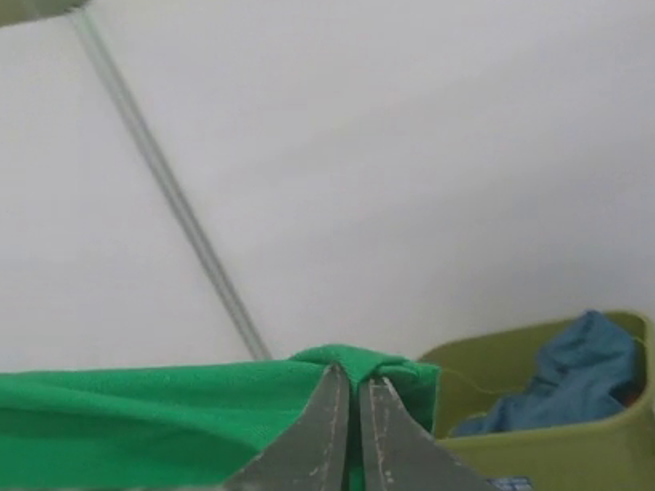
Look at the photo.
direct distance pixel x=244, y=173–pixel x=273, y=277 (centimeters) = 21.5
pixel x=244, y=173 z-depth (centimeters) = 117.5
farther from viewpoint pixel x=473, y=333 vs pixel x=522, y=82 = pixel x=473, y=333
pixel x=234, y=325 observed depth (centimeters) = 132.4
excess range of pixel x=273, y=277 relative to pixel x=191, y=8 (centimeters) = 16.9
pixel x=634, y=346 distance from viewpoint (centimeters) = 80.5
